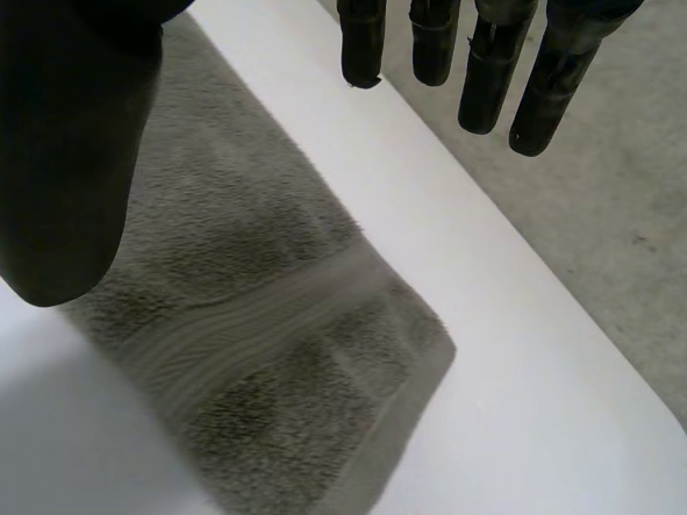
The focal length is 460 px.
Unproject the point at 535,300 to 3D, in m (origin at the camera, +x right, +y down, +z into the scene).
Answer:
(0.218, 0.049, 0.520)

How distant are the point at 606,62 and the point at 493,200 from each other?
208mm

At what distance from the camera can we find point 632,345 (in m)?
0.59

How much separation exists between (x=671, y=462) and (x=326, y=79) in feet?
1.86

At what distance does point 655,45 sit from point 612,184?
0.16 meters

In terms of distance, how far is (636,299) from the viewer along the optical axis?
22.62 inches

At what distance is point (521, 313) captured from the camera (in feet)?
1.57

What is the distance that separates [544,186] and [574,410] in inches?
11.52

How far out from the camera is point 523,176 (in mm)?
605

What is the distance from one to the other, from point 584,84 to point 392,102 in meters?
0.23

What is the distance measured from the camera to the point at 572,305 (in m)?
0.59

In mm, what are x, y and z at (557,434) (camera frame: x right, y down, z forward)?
(181, 149, 388)

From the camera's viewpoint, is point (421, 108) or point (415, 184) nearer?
point (415, 184)

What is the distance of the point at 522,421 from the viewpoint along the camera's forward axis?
36.6cm

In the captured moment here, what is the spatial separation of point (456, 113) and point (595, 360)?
14.22 inches

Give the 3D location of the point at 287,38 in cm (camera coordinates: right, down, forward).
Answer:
(-6.3, -24.8, 51.1)

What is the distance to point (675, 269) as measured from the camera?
0.54 metres

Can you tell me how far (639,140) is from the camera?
528 millimetres

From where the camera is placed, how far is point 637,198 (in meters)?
0.55
